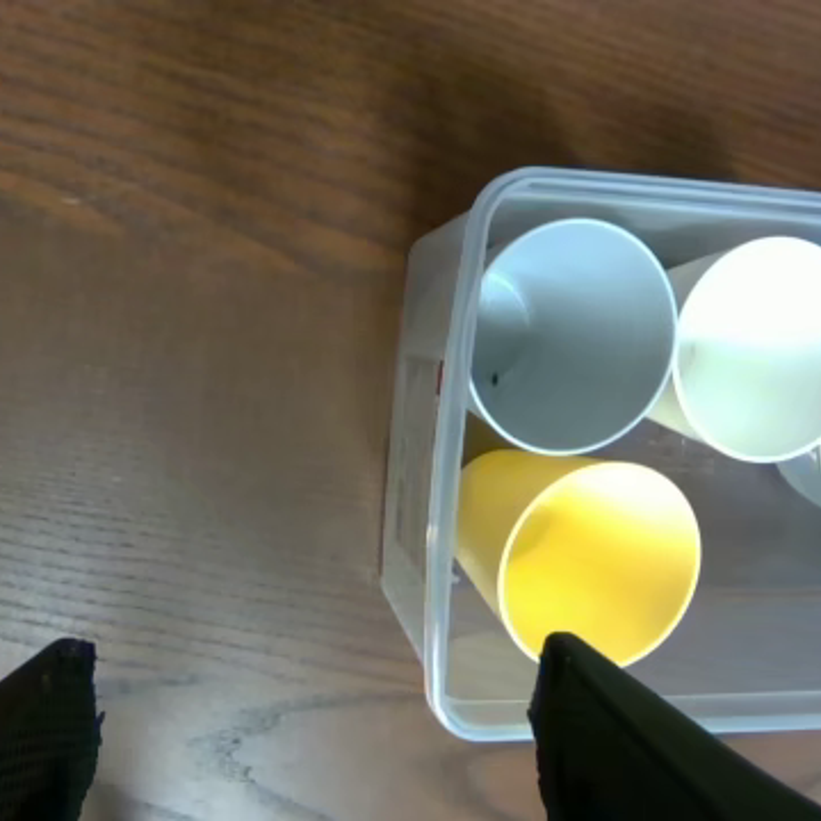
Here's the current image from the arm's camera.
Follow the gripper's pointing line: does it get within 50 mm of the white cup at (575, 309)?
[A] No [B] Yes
[A]
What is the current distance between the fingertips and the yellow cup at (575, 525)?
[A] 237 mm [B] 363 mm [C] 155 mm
[A]
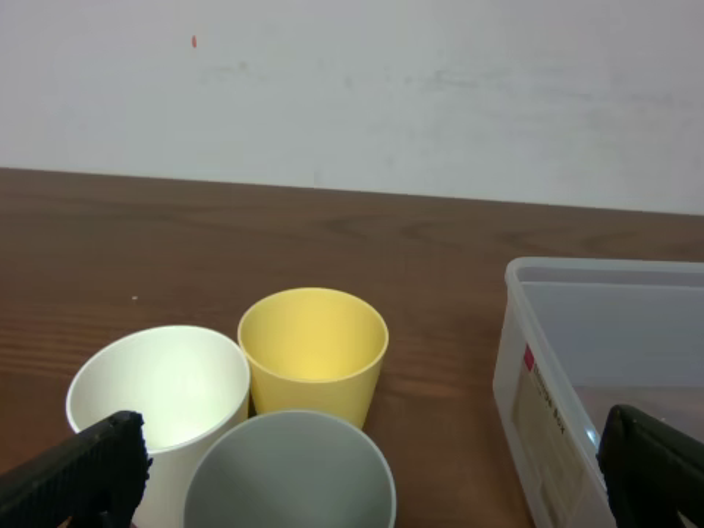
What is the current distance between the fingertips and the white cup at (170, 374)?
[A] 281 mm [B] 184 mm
[B]
